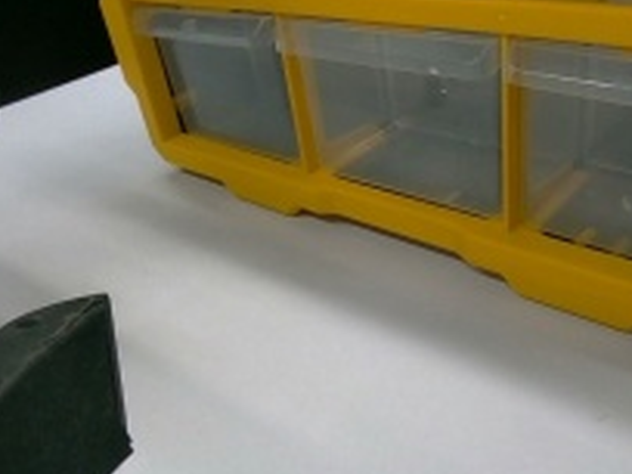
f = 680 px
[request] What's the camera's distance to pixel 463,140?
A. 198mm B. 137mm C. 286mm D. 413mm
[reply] C. 286mm
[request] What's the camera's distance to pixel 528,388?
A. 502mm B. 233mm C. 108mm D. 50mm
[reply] B. 233mm
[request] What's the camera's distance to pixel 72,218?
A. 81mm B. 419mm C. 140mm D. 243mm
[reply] B. 419mm
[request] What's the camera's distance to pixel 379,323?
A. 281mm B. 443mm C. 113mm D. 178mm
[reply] A. 281mm
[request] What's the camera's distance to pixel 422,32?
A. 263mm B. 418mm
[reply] A. 263mm
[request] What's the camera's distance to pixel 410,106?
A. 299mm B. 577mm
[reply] A. 299mm
